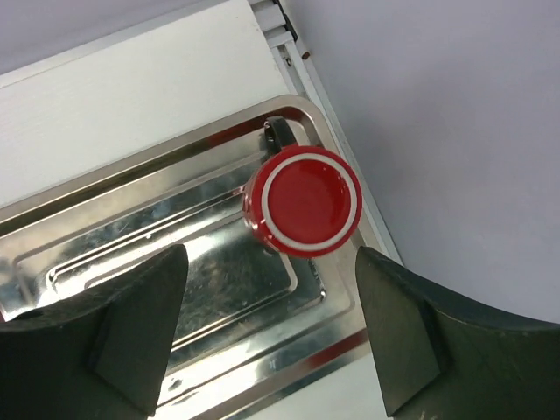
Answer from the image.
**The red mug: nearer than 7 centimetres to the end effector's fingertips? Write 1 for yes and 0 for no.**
0

